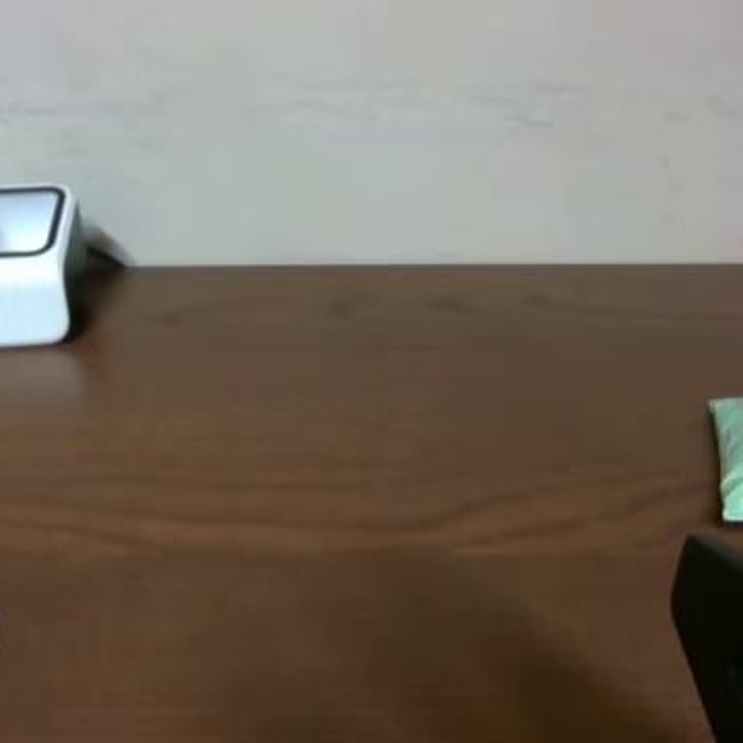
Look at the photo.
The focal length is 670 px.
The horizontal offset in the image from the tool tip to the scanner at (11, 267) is 20.5 cm to the left.
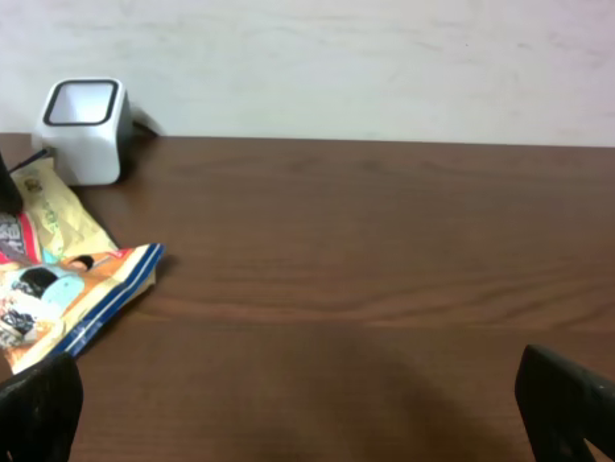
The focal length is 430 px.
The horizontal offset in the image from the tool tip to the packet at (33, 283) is 17.1 cm to the left.
